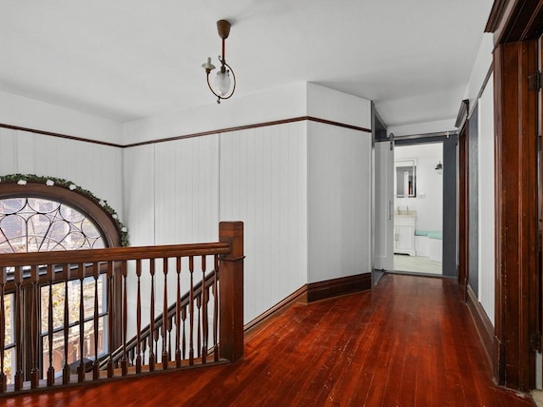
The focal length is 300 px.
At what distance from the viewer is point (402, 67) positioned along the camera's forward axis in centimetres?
291

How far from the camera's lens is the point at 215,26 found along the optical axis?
7.61 feet

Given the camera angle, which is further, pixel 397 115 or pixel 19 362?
pixel 397 115

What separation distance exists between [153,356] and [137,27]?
2.41m

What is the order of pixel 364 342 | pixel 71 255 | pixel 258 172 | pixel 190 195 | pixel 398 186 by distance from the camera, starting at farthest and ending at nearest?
pixel 398 186 > pixel 190 195 > pixel 258 172 > pixel 364 342 > pixel 71 255

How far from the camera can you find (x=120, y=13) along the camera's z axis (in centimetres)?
220

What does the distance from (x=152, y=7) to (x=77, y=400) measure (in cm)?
250

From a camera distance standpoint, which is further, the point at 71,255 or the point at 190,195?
the point at 190,195

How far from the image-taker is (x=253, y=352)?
218cm

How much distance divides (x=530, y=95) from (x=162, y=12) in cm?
242

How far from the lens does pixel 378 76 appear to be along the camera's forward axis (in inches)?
124

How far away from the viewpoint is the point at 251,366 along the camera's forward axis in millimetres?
1985

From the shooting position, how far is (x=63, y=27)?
238cm

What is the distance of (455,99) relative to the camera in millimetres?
3714

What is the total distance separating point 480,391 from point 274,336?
1425 millimetres

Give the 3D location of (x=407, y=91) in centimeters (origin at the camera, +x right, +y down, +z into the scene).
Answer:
(166, -136, 356)

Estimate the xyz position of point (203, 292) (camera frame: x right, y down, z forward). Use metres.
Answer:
(-0.46, 0.60, 2.03)

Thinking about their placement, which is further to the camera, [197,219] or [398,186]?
[398,186]

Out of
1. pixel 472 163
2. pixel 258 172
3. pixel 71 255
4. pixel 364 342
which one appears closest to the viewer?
pixel 71 255

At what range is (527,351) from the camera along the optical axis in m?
1.59

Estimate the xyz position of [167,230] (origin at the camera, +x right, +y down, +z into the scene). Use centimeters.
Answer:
(-160, 42, 468)

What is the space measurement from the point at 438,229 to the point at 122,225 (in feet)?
21.1

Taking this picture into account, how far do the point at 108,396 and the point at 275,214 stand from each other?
2.35m
